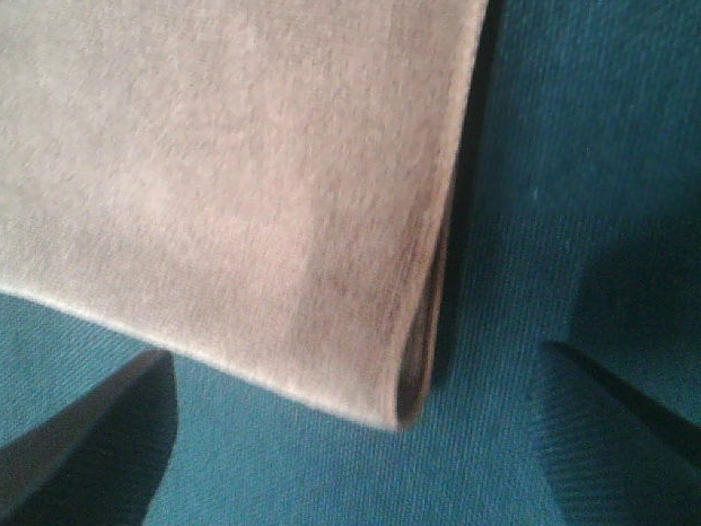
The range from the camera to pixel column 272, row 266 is 16.3 cm.
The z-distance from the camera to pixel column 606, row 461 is 9.2 cm.
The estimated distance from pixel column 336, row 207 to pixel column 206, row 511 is 12.7 cm.
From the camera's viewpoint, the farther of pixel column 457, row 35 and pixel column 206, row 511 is pixel column 206, row 511.
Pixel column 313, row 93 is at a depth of 14.6 cm.
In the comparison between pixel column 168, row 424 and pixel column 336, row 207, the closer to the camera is pixel column 168, row 424.
